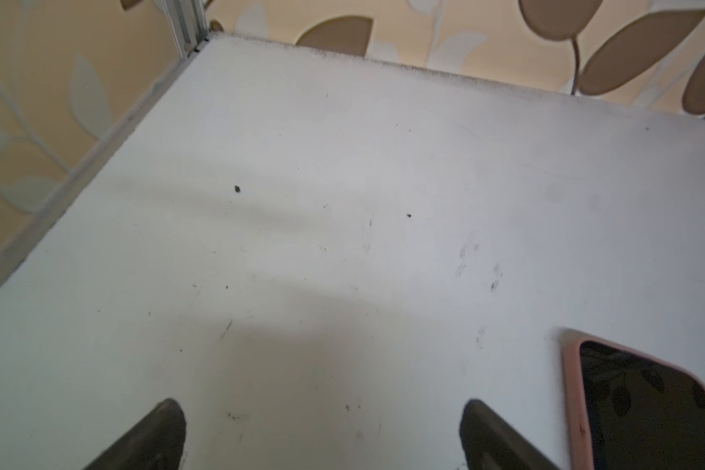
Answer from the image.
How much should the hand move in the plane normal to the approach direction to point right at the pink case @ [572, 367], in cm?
right: 14.8, down: 4.2
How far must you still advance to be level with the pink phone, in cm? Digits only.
2.9
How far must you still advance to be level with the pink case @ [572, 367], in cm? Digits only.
5.8
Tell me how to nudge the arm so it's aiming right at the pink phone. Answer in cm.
right: 17.1, down: 5.8
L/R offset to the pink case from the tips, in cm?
right: 14.8
